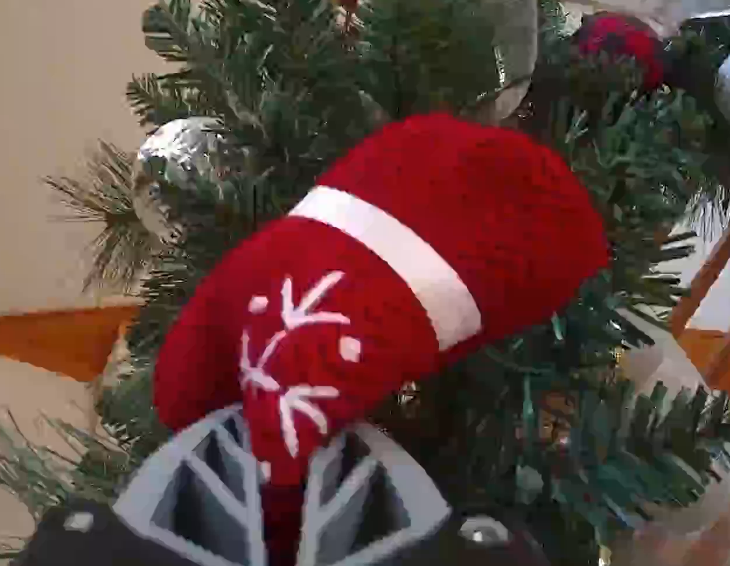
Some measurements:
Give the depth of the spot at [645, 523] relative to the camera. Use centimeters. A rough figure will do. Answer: I'd estimate 18 cm.
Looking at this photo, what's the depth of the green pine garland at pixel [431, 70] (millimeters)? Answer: 214 mm from the camera.
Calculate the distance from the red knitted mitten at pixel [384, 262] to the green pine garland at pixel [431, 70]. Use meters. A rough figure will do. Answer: About 0.14 m, straight-line.
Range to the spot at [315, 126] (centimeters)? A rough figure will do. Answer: Its depth is about 27 cm.
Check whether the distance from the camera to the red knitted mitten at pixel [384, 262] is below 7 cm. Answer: Nope.
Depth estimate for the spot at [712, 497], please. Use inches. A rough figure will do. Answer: It's 8 in away.
